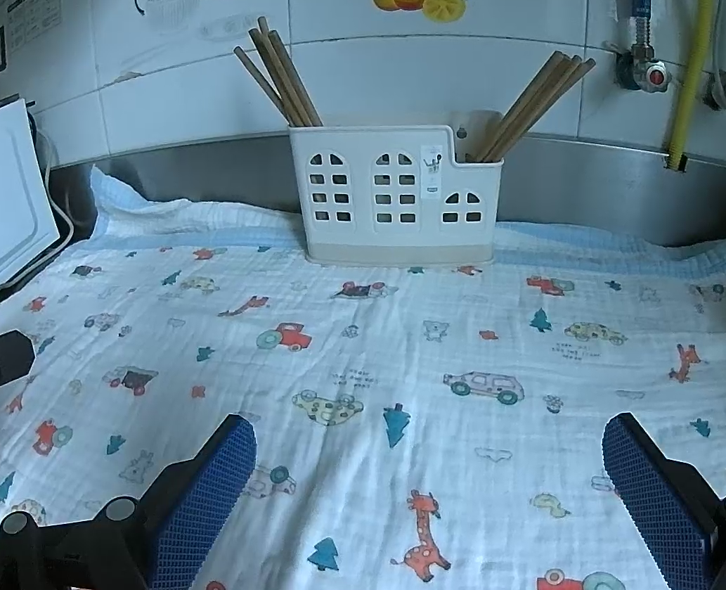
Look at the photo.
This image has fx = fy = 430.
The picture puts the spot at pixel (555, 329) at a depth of 32 cm.
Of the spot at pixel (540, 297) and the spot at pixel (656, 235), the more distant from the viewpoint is the spot at pixel (656, 235).
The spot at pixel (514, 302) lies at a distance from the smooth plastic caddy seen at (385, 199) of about 15 cm.
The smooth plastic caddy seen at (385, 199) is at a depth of 39 cm.
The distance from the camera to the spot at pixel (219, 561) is 19 cm.
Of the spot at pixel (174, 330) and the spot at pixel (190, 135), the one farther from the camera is the spot at pixel (190, 135).
